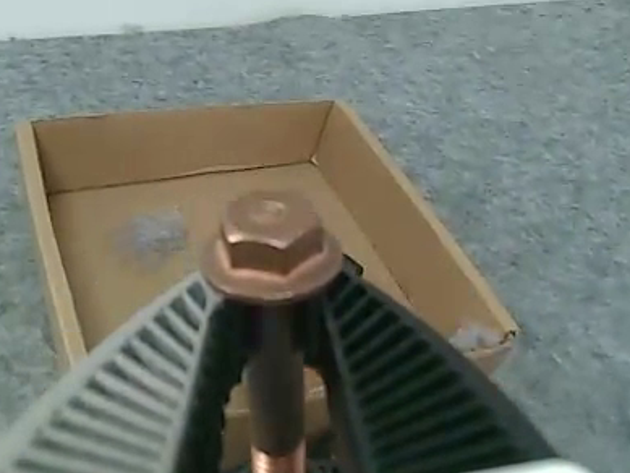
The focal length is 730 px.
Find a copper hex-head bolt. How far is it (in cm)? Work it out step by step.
Location: (271, 253)
Edges: (214, 288), (318, 216)
Size in the image = √((318 - 214)² + (288 - 216)²) = 126 px
Actual size ≈ 1.9 cm
Distance from the camera = focal length × actual size / size in the image = 730 × 1.9 / 126 = 11.0 cm
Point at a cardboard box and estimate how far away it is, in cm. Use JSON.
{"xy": [99, 172], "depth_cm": 32.3}
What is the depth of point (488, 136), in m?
0.434
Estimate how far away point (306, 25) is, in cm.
51.1
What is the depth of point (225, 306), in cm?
10.8
